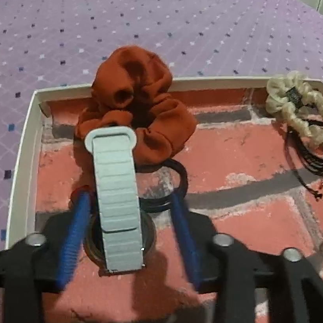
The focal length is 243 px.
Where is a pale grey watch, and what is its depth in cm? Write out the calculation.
Location: (117, 187)
Edge pixels: (97, 201), (138, 198)
Apparent span = sqrt((138 - 97)**2 + (201 - 198)**2) = 41 px
Real span ~ 2.1 cm
Distance from the camera = focal length * real span / apparent span = 243 * 2.1 / 41 = 12.4 cm
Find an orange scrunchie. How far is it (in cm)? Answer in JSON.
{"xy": [135, 109], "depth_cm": 18.4}
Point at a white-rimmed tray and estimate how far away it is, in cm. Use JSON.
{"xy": [23, 156], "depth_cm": 15.1}
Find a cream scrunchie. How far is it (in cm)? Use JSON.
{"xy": [300, 109], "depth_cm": 20.7}
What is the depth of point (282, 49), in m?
0.342
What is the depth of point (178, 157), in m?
0.186
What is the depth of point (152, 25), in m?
0.365
